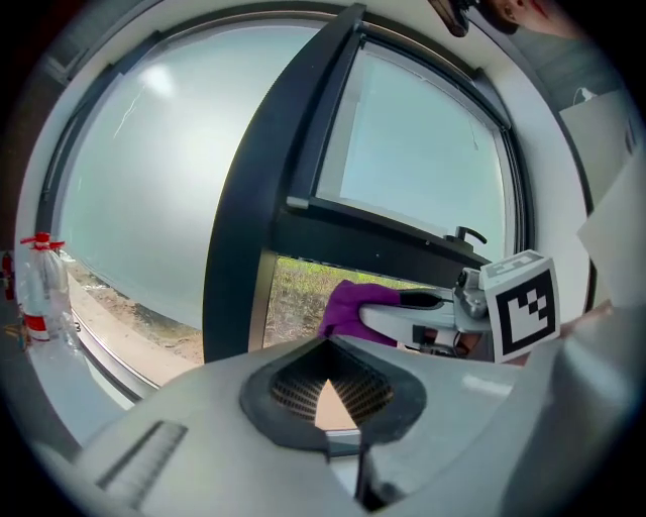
(1) is the point at <256, 197> further away than 10cm from cam
(yes/no)
Solution: yes
(2) As seen in the photo, which lies farther from the camera: the point at <402, 264> or the point at <410, 134>?
Solution: the point at <410, 134>
(3) Compute the depth of the point at <440, 248> in camera coordinates.
Solution: roughly 26.8cm
